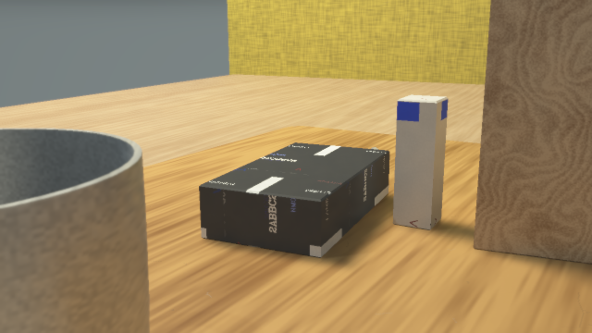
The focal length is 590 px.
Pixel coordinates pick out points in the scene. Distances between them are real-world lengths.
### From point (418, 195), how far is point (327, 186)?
50 mm

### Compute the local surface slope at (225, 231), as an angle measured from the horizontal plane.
90°

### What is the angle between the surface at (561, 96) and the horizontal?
90°

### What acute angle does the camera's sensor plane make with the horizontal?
76°

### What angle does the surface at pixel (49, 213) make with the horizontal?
90°

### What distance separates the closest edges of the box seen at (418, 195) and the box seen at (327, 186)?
17 mm

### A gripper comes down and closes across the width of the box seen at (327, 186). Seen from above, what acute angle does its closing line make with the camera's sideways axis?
24°

